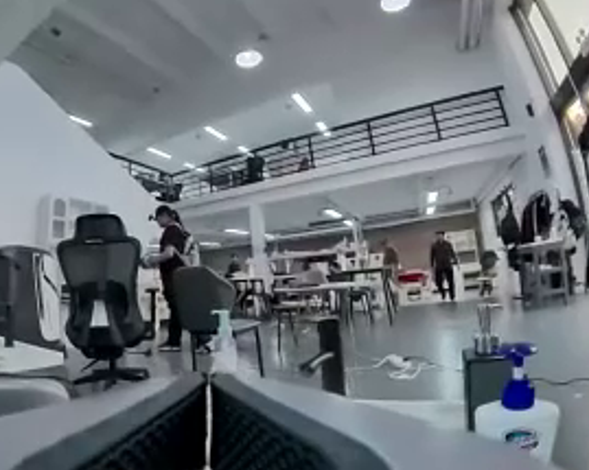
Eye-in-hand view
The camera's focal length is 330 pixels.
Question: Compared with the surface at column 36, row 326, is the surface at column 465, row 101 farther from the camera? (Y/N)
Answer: Y.

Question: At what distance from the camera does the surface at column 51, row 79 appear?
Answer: 5.57 m.

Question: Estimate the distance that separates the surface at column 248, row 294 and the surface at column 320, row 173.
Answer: 2.61 m.

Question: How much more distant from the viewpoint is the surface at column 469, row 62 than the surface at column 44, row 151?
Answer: 2.33 m.

